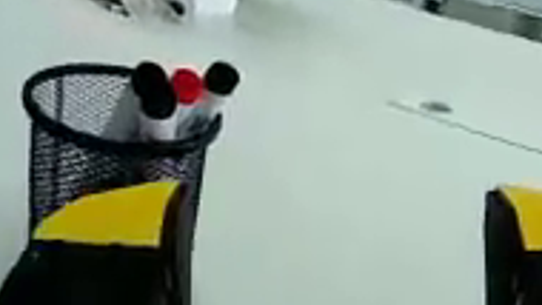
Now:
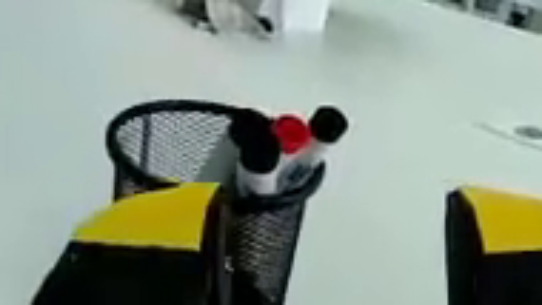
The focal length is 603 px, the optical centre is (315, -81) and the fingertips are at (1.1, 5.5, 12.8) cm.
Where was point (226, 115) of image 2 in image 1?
[131, 75]
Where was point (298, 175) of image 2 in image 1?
[197, 125]
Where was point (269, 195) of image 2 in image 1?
[169, 141]
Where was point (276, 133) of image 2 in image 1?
[173, 85]
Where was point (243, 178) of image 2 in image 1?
[145, 125]
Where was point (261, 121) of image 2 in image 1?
[157, 72]
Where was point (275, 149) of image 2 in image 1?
[172, 99]
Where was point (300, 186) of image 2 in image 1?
[200, 134]
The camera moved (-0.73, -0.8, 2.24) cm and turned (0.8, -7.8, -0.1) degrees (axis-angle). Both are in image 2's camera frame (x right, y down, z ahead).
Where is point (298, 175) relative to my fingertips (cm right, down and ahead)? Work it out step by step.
In image 1: (197, 125)
Lens distortion: too large to triangulate
Estimated depth ~ 20.9 cm
Right of the camera ~ -0.7 cm
Down from the camera ~ 9.5 cm
Offset = (right, down, depth) - fingertips = (-0.7, 9.5, 20.9) - (1.1, 5.5, 12.8) = (-1.8, 4.0, 8.1) cm
Between the fingers? no
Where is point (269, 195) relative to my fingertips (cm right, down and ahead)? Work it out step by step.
In image 1: (169, 141)
Lens distortion: too large to triangulate
Estimated depth ~ 19.3 cm
Right of the camera ~ -1.6 cm
Down from the camera ~ 9.6 cm
Offset = (right, down, depth) - fingertips = (-1.6, 9.6, 19.3) - (1.1, 5.5, 12.8) = (-2.7, 4.1, 6.5) cm
Between the fingers? no
